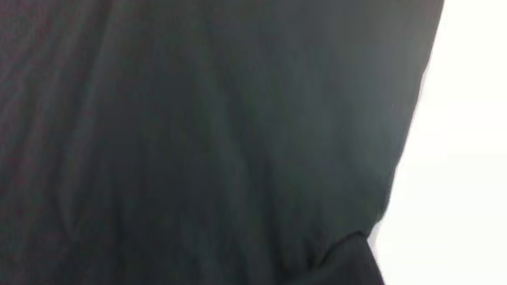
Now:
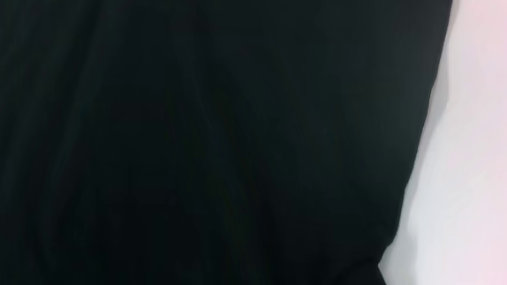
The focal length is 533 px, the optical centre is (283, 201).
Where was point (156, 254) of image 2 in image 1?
[166, 227]
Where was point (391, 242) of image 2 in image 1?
[380, 217]
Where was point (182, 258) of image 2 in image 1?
[189, 231]
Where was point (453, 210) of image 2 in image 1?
[438, 188]
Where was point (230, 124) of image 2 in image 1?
[234, 107]
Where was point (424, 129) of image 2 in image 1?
[414, 112]
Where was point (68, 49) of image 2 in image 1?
[83, 35]
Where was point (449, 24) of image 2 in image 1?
[442, 10]
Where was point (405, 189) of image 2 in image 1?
[395, 168]
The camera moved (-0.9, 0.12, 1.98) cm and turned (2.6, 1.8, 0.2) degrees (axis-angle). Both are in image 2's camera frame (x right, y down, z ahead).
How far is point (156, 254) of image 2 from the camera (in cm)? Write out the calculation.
Match in image 1: (166, 227)
Lens distortion: small
With the camera's turn undone = (166, 227) rotated by (-2.6, -1.8, -0.2) degrees = (148, 252)
Disparity in x = 148 - 156 = -8 px, too small to triangulate
Depth ≈ 24.8 cm
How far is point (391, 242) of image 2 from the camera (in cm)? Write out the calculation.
Match in image 1: (380, 217)
Lens distortion: small
With the camera's turn undone = (380, 217) rotated by (-2.6, -1.8, -0.2) degrees = (363, 241)
Disparity in x = 363 - 391 = -28 px
Pixels from centre = 363 - 283 = 80 px
Depth = (focal length * move right - pixels from centre * move ahead) / disparity = (533 * (-0.9) - 80 * 1.98) / (-28) = (-479.7 - 158.4) / (-28) = -638.1 / (-28) = 22.8 cm
